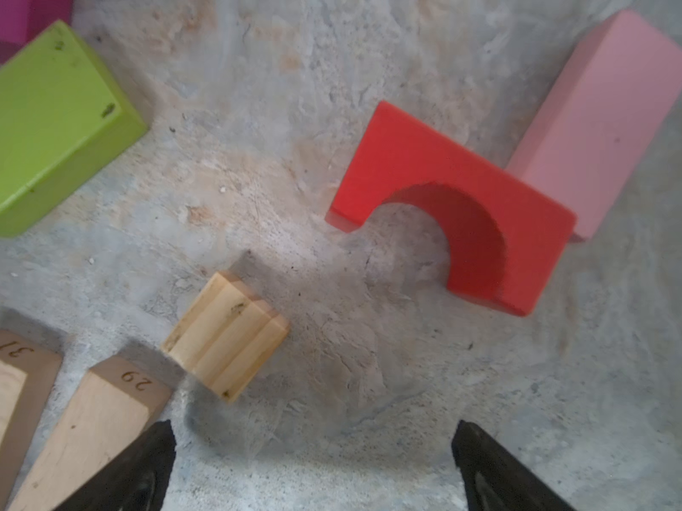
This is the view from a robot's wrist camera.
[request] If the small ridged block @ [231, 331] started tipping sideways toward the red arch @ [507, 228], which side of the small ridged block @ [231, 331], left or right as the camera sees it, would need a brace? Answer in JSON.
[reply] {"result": "right"}
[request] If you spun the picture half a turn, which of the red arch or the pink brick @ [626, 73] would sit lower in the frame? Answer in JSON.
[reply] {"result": "the pink brick"}
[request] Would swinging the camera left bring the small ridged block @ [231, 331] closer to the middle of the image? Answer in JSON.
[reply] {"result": "yes"}
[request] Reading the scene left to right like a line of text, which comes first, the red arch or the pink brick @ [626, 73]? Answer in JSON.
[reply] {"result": "the red arch"}
